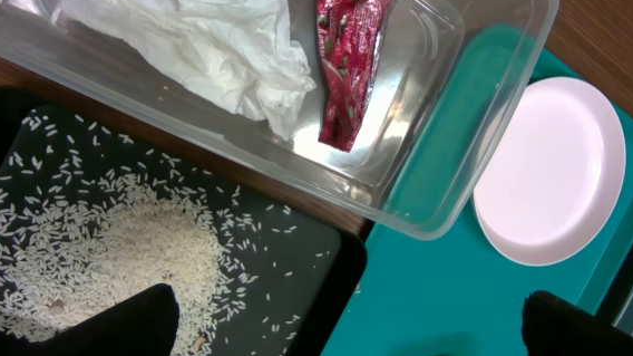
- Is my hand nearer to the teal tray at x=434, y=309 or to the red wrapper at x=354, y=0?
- Nearer: the red wrapper
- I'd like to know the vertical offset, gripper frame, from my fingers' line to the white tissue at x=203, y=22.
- Move 5.9cm up.
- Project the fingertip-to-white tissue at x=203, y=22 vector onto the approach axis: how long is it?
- 18.2cm forward.
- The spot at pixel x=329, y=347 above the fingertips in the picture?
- No.
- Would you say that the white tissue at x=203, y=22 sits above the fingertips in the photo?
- Yes.
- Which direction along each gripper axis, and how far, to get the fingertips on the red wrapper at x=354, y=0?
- The gripper should go 0.1cm to the right, 7.1cm up and 21.3cm forward.
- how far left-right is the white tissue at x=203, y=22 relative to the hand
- Close to 9.7cm to the left.
